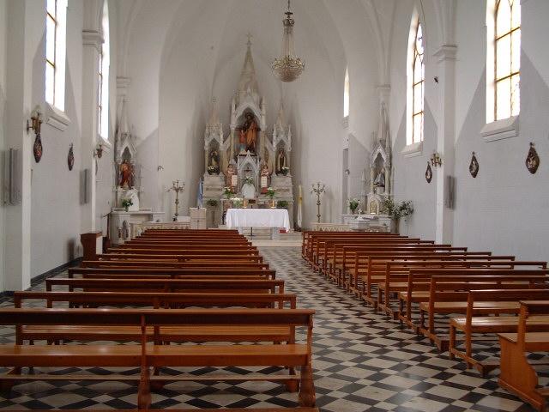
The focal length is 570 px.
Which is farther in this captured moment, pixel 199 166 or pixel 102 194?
pixel 199 166

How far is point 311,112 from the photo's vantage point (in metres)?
26.8

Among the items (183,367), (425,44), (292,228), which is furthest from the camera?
(292,228)

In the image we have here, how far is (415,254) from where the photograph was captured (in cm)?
1052

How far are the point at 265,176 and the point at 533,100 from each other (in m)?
15.7

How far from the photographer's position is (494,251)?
13297mm

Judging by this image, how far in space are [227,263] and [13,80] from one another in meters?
4.89

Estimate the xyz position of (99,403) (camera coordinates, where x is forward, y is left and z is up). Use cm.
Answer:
(446, 137, -154)

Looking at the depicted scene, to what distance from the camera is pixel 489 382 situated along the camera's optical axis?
17.1ft

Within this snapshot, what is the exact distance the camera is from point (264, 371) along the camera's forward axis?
5.42 m

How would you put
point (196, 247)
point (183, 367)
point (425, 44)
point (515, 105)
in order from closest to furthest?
point (183, 367)
point (196, 247)
point (515, 105)
point (425, 44)

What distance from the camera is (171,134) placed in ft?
84.2

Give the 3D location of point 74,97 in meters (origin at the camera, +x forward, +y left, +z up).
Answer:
(14.46, 5.05, 2.74)

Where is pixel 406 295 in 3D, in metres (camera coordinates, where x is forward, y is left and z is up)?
(7.73, -1.77, -1.21)

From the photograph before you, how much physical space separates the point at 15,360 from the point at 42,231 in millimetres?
8267

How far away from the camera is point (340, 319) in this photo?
8.00 metres

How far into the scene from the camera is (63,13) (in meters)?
13.6

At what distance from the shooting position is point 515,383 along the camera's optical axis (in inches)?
189

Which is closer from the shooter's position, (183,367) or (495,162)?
(183,367)

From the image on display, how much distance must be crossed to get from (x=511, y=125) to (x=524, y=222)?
2.16 metres

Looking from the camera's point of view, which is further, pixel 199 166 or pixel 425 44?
pixel 199 166

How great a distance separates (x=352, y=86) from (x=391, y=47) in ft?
7.83

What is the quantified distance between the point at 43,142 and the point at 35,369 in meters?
7.43
